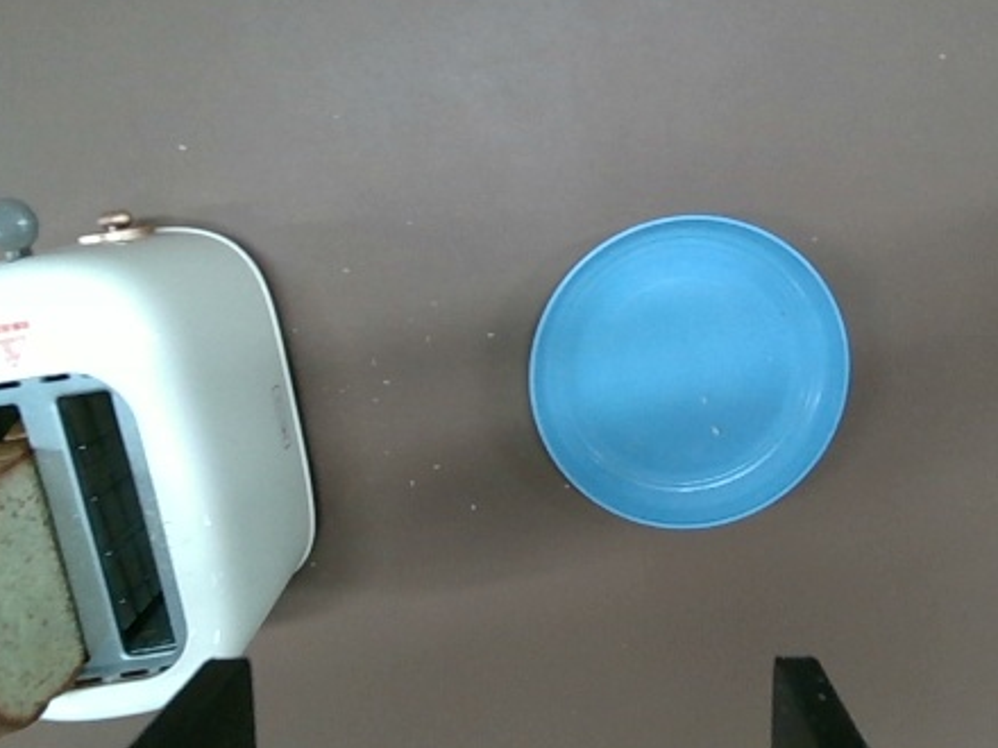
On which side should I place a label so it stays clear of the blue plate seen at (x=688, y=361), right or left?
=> left
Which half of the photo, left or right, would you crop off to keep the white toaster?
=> right
